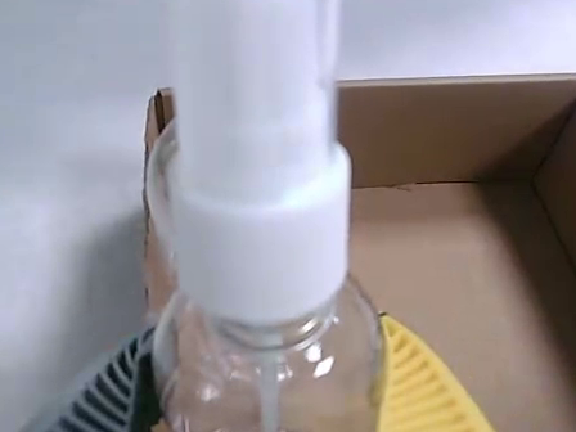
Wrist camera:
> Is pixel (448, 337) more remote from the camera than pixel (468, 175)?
No.
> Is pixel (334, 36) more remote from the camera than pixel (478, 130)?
Yes.
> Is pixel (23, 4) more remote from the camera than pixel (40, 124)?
Yes.
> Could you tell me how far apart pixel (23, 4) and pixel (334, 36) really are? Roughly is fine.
7 in
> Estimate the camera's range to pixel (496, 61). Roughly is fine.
The camera is 13 in from pixel (496, 61).
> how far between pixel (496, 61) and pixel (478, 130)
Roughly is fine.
Estimated: 5 in.
